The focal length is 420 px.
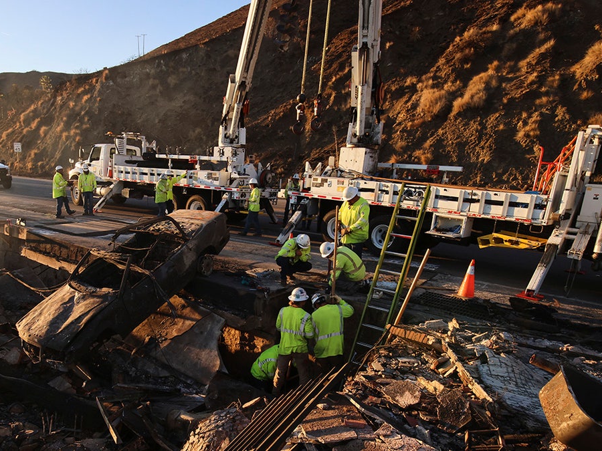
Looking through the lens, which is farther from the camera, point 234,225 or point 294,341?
point 234,225

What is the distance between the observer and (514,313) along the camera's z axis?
6.51 metres

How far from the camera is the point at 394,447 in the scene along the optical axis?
10.3ft

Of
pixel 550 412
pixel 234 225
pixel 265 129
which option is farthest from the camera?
pixel 265 129

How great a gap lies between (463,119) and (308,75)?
1173 cm

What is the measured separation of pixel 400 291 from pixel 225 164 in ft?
27.5

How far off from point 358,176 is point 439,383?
694cm

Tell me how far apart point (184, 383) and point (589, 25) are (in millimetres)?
21770

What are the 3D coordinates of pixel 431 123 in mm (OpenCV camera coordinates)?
(5965, -4702, 19474)

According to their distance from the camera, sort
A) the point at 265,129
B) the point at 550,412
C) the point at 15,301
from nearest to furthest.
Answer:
1. the point at 550,412
2. the point at 15,301
3. the point at 265,129

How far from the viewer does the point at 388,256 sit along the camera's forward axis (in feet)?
33.0

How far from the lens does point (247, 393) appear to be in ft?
18.5

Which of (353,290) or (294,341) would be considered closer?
(294,341)

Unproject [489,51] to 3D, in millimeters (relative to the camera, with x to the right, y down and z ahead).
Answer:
(8928, -8261, 20130)

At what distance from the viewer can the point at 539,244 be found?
8438 mm

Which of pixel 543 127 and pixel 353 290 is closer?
pixel 353 290

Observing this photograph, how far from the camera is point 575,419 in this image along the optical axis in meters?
2.90

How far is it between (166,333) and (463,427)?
15.4 feet

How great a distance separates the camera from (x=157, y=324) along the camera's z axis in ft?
22.7

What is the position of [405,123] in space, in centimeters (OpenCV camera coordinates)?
(499, -489, 2021)

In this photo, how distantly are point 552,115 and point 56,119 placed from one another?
127ft

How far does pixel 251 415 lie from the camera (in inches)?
163

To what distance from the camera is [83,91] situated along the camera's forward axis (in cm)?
3747
